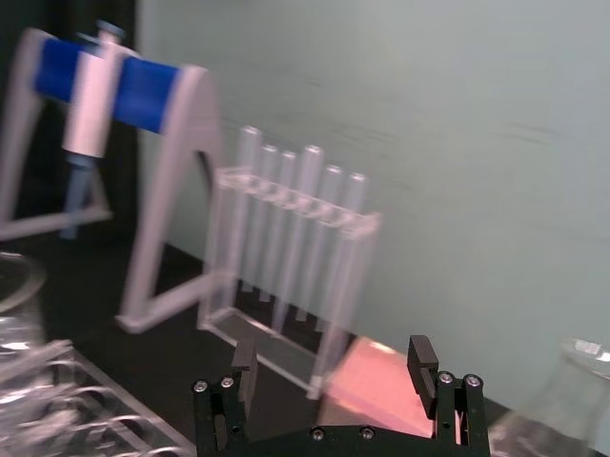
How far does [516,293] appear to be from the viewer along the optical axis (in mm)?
640

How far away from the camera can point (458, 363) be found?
723 mm

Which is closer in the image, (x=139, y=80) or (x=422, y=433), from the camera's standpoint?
(x=422, y=433)

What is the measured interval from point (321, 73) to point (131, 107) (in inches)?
15.93

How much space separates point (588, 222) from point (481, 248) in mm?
156

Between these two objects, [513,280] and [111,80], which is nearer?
[111,80]

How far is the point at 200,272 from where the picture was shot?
0.54 metres

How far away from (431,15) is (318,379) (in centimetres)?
56.3

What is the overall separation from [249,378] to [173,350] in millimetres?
283

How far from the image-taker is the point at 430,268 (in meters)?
0.70

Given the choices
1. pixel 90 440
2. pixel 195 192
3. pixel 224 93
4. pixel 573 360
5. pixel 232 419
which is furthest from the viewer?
pixel 195 192

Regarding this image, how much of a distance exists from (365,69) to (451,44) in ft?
0.47

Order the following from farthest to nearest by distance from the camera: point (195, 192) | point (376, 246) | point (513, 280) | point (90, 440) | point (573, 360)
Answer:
point (195, 192) → point (376, 246) → point (513, 280) → point (90, 440) → point (573, 360)

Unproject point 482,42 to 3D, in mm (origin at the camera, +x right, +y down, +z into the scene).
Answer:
(270, -284, 563)

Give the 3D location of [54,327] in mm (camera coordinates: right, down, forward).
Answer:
(-269, 106, 402)

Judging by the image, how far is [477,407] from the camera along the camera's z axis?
128 mm

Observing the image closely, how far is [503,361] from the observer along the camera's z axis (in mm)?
683

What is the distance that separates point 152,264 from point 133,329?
0.248 ft

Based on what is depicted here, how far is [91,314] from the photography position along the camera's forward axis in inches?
16.69

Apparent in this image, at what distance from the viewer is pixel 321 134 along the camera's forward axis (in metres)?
0.73

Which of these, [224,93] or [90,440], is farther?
[224,93]

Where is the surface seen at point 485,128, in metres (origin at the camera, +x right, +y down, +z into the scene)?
(0.288, -0.161, 0.592)

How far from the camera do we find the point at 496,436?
0.30 meters
